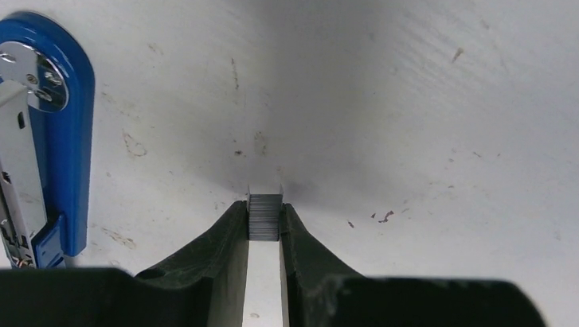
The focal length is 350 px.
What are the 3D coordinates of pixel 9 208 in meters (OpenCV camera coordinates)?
(-0.125, 0.020, 0.147)

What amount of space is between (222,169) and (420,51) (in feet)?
0.295

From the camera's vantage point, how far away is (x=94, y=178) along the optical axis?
171 millimetres

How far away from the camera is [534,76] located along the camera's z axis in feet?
0.340

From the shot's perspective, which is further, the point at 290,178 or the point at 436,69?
the point at 290,178

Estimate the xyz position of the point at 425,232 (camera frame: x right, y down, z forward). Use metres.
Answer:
(0.059, 0.030, 0.152)

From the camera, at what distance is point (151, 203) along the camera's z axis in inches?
6.89

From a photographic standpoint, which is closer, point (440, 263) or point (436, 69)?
point (436, 69)

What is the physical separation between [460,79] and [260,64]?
0.064 metres

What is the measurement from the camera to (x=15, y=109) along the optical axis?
0.114 metres

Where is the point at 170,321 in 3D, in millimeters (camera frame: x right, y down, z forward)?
(-17, 23, 49)

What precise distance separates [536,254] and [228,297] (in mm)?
136

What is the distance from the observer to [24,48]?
0.389ft

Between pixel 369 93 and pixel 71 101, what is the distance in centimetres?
11.2

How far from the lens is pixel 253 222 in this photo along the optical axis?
139 mm

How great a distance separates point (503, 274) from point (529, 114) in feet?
0.281

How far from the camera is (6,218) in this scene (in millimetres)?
153

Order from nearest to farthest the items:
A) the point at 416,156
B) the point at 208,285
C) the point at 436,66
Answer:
the point at 208,285
the point at 436,66
the point at 416,156

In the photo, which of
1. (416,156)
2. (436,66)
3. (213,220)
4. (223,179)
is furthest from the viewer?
(213,220)

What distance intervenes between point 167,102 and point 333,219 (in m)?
0.087

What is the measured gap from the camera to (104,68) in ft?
0.421

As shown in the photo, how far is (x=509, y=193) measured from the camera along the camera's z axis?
0.131m
